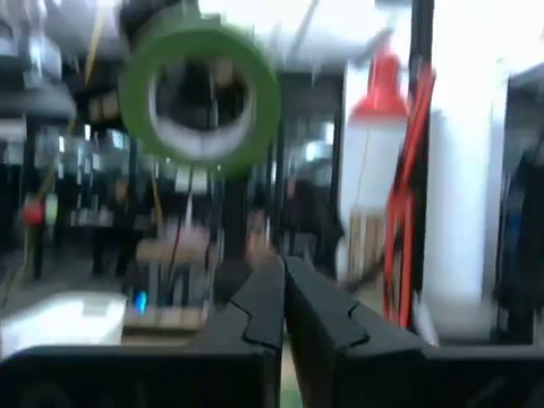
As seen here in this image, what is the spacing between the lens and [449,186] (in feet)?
13.70

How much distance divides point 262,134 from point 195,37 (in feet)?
0.27

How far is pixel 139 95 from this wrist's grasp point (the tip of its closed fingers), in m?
0.21

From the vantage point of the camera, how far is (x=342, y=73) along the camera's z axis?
5.12 meters

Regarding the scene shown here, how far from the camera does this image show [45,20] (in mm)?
4054

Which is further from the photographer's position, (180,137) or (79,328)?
(79,328)

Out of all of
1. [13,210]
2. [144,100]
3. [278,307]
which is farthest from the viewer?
[13,210]

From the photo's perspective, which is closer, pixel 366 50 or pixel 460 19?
pixel 460 19

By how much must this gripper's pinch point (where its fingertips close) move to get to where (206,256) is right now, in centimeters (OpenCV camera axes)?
(-37.0, 27.4, 191.6)

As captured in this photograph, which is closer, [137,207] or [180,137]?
[180,137]

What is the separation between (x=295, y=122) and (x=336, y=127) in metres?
0.59

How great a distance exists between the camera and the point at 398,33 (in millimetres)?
4163

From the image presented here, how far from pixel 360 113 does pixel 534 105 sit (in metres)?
4.98

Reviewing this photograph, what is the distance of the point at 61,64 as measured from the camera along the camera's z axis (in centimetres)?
468.3

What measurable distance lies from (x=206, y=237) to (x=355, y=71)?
370.1cm

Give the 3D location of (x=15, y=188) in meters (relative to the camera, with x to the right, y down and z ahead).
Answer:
(-3.264, -0.195, 4.441)

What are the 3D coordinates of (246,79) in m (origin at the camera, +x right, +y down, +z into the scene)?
(-0.019, -0.088, 0.260)

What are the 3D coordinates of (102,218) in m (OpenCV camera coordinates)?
(-1.878, 0.157, 3.944)

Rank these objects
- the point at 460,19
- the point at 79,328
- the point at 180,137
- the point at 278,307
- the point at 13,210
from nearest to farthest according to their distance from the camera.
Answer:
1. the point at 278,307
2. the point at 180,137
3. the point at 79,328
4. the point at 460,19
5. the point at 13,210

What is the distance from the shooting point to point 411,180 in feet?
2.24

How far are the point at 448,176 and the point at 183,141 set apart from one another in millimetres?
4361

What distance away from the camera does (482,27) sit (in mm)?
3409

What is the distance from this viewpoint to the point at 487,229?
4.61 meters

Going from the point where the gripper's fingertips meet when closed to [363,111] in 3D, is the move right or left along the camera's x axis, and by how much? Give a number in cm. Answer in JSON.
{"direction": "right", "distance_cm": 16.6}

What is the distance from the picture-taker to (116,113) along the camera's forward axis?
0.36 m

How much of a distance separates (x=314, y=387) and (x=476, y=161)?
4684mm

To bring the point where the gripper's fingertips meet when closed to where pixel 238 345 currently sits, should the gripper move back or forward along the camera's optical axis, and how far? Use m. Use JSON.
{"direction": "back", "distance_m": 0.053}
